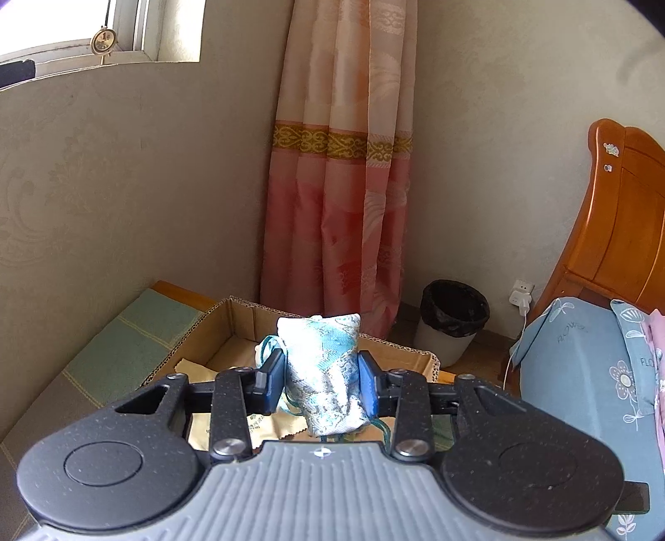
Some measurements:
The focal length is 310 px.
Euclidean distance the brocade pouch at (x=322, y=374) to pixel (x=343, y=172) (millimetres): 615
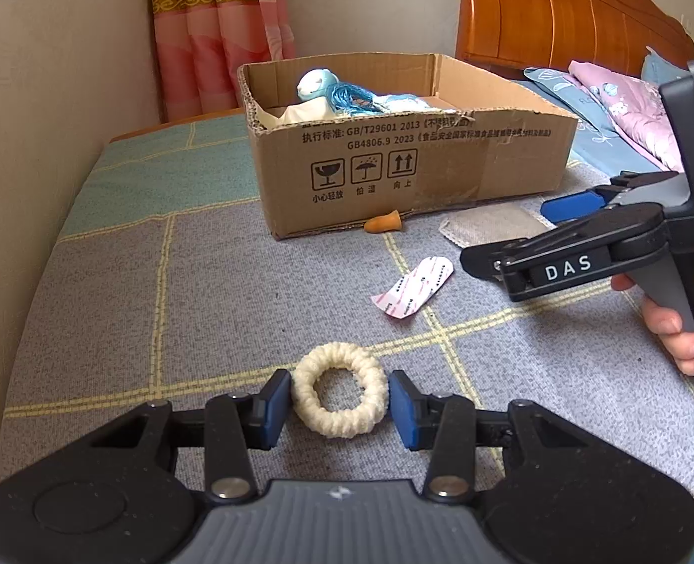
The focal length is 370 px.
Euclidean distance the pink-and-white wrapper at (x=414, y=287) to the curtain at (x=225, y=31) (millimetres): 748
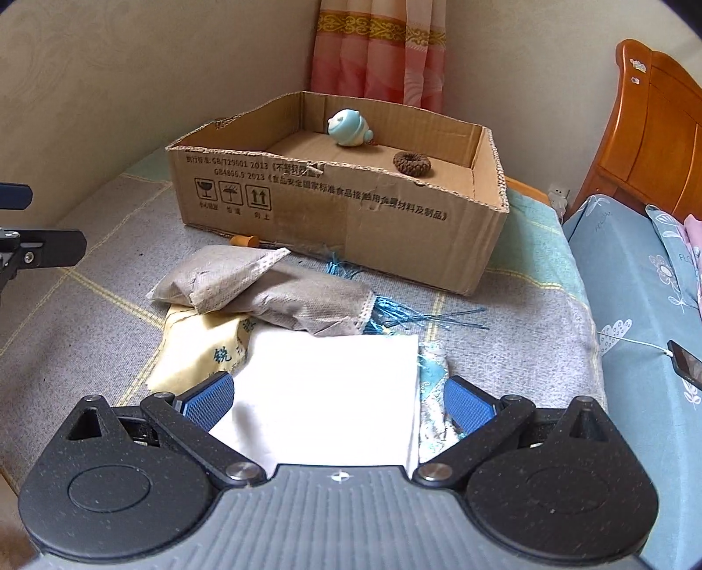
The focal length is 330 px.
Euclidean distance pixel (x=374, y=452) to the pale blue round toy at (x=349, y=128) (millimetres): 341
